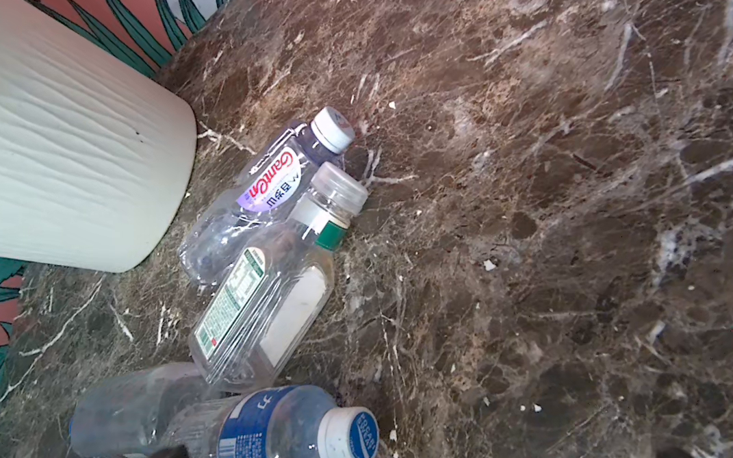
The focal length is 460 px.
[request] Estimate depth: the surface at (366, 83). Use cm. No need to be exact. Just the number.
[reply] 40
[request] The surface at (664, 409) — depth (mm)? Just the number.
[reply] 199
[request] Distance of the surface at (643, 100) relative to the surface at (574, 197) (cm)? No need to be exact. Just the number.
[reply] 6
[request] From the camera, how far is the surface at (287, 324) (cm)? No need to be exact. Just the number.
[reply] 33
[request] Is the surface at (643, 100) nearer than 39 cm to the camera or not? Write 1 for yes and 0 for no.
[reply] 1
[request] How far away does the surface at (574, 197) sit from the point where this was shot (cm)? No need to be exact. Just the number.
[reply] 25
